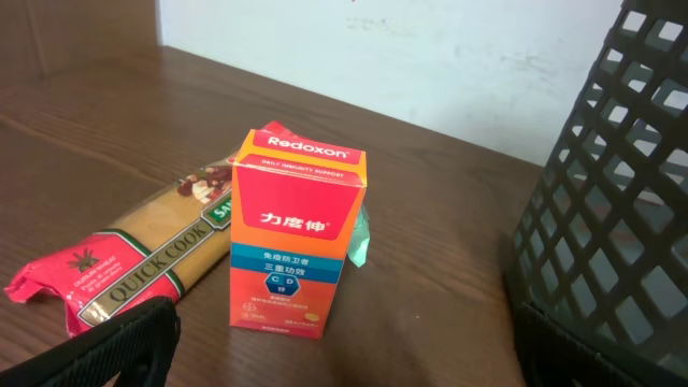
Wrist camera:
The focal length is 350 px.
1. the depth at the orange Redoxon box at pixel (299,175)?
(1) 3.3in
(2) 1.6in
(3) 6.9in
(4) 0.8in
3
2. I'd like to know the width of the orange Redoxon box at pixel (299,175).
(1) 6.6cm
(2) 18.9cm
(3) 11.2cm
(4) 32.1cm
1
